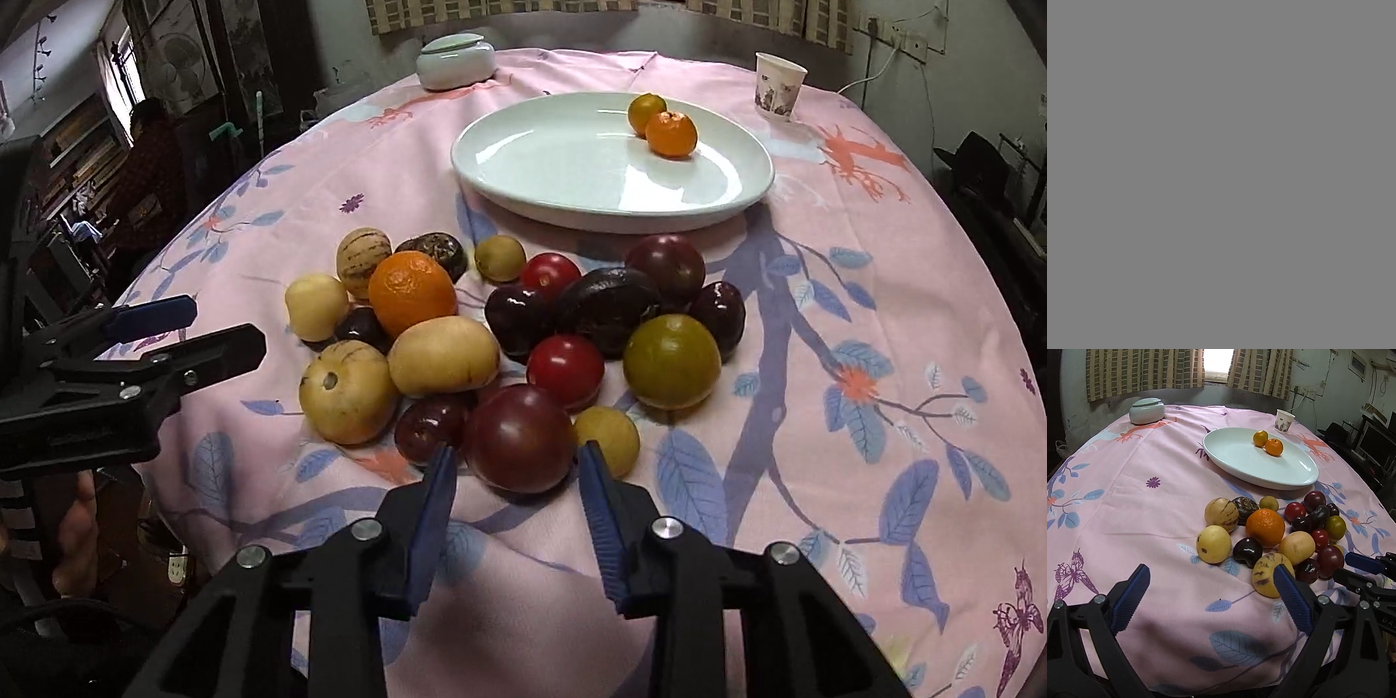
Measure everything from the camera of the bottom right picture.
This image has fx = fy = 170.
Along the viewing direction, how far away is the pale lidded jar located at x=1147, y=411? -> 43 cm
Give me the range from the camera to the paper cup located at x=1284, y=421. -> 48 cm
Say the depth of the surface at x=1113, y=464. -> 28 cm
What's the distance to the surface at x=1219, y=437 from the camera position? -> 35 cm
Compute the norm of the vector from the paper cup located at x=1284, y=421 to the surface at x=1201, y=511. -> 51 cm
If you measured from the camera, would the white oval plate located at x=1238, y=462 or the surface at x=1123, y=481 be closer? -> the surface at x=1123, y=481
